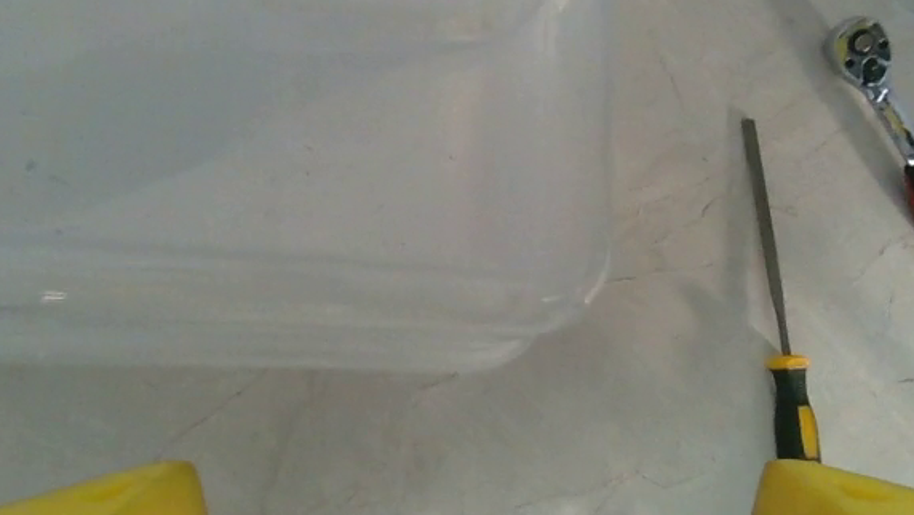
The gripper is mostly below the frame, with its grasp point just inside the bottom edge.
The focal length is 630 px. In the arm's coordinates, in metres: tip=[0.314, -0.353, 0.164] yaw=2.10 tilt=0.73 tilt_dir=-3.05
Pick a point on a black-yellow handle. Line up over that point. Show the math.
Black-yellow handle: at (796, 435)
Going straight down, the gripper lands at: (334, 429)
Gap right in the image ≈ 0.202 m
Gap up in the image ≈ -0.009 m
Image right, in the arm's axes = (cos(yaw), sin(yaw)) = (cos(2.10), sin(2.10)) = (-0.505, 0.863)
Image up, in the arm's axes = (-sin(yaw), cos(yaw)) = (-0.863, -0.505)
Move = gap right × image right + gap up × image up = 0.202 × (-0.505, 0.863) + (-0.009) × (-0.863, -0.505) = (-0.094, 0.179) m
Goal = tip + move = (0.314, -0.353) + (-0.094, 0.179) = (0.220, -0.174) m
Length of the move = √((-0.094)² + 0.179²) = 0.202 m
Lined up to begin with (within 0.02 m)? 0.202 ≥ 0.02, so no
